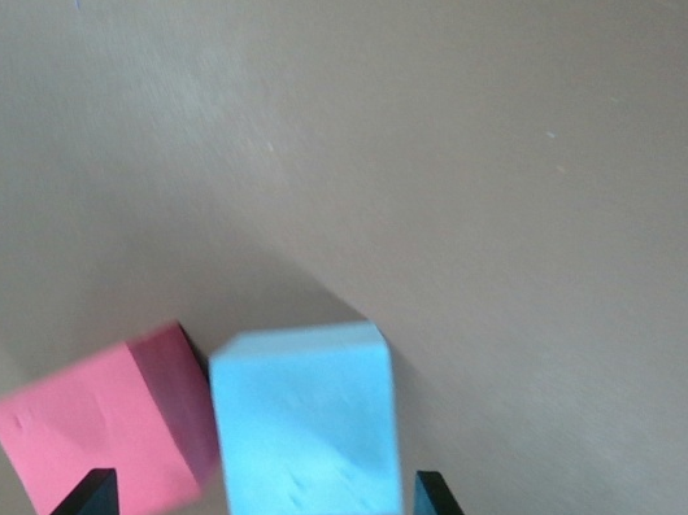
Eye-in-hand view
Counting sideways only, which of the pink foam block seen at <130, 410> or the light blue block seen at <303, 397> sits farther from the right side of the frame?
the pink foam block
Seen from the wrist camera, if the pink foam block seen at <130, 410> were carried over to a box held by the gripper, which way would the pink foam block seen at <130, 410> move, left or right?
right
